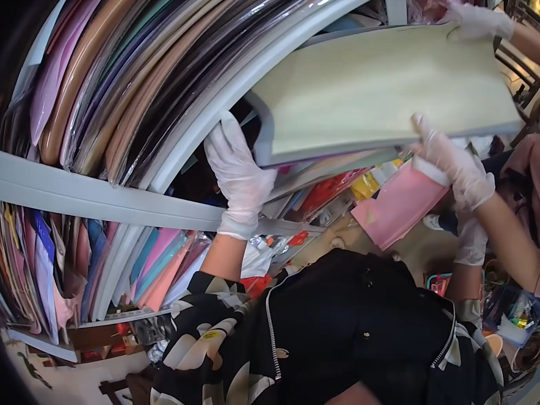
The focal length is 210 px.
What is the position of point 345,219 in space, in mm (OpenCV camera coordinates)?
(464, 105, 1240)

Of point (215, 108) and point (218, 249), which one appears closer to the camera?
point (215, 108)

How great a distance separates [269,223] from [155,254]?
381 mm

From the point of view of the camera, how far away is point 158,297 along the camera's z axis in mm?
644

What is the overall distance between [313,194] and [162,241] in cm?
58.1

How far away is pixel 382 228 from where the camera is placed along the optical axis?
110.8 cm

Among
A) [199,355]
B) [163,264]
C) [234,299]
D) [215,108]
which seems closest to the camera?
[199,355]

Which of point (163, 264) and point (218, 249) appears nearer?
point (218, 249)

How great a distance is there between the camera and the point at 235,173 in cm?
33.4

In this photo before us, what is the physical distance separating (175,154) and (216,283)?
0.217m

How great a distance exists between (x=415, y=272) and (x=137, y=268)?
1418mm

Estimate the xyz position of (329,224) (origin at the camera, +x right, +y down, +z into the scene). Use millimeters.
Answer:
(363, 133, 1256)

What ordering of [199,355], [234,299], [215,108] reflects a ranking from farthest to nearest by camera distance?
[234,299]
[215,108]
[199,355]

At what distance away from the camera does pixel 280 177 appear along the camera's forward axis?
0.461 metres

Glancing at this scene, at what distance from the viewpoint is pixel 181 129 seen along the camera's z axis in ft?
0.850

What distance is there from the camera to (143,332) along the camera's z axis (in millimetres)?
695

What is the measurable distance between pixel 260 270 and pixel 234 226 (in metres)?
0.580

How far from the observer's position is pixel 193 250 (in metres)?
0.572

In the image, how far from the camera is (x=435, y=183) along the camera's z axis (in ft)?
3.087

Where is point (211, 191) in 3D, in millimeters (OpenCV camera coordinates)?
(-139, -26, 488)

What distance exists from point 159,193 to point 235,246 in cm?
15.5

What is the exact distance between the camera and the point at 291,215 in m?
0.859
